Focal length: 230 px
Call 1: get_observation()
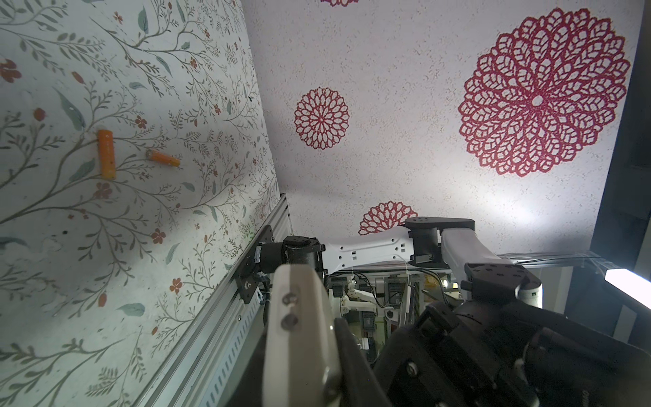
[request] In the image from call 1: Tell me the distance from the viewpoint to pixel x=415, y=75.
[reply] 0.632 m.
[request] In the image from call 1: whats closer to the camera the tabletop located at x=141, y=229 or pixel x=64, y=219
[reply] Pixel x=64, y=219.
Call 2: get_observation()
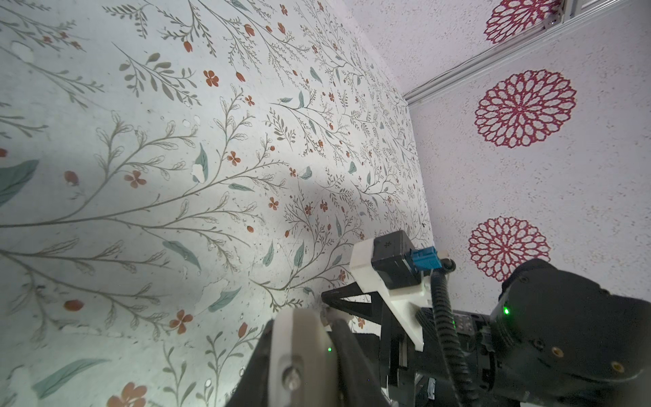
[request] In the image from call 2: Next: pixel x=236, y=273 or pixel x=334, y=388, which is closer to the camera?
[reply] Pixel x=334, y=388.
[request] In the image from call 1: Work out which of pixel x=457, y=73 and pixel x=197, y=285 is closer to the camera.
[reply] Pixel x=197, y=285.
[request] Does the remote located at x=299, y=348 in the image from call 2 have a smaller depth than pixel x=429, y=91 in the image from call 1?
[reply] Yes.
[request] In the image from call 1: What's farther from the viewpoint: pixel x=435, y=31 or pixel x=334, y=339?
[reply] Pixel x=435, y=31.
